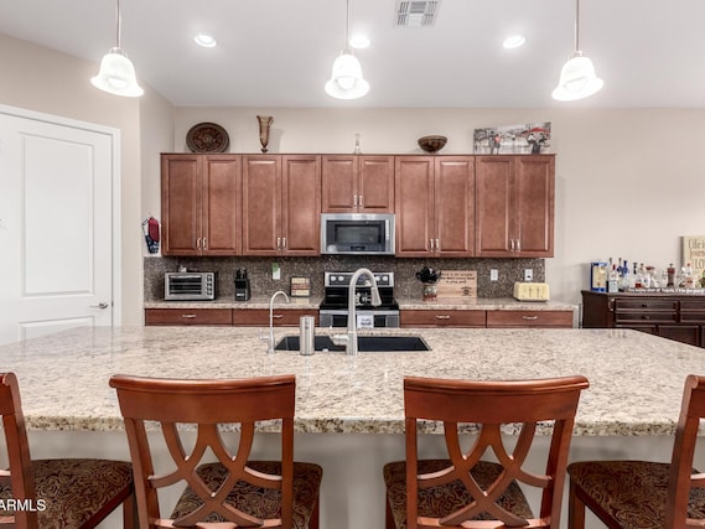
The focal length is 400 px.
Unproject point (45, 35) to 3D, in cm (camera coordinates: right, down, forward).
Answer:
(-210, -157, 273)

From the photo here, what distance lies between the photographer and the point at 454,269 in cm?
405

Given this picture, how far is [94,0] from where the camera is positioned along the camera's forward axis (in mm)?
2357

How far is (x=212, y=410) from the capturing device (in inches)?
32.1

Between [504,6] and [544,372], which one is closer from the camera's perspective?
[544,372]

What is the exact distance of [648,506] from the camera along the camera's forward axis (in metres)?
1.06

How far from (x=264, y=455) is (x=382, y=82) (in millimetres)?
3083

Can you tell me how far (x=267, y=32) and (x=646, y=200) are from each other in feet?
12.8

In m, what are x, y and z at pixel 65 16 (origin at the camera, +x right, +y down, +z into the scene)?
(-1.82, -1.57, 2.52)

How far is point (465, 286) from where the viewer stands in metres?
4.03

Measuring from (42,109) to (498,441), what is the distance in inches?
142

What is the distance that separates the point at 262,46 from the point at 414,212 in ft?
6.06

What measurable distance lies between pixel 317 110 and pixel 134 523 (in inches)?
145

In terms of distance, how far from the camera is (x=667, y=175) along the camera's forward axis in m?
4.00

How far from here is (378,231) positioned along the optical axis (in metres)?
3.68

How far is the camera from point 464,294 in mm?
4033

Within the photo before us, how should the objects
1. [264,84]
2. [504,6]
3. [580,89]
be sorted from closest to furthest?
[580,89], [504,6], [264,84]

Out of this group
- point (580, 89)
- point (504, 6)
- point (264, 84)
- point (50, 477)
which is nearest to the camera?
point (50, 477)

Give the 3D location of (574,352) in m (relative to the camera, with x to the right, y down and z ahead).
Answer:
(0.93, 0.37, 1.66)

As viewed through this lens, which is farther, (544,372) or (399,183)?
(399,183)

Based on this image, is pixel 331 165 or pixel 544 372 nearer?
pixel 544 372

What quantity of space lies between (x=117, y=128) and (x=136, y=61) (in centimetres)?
55

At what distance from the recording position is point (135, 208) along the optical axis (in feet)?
11.0
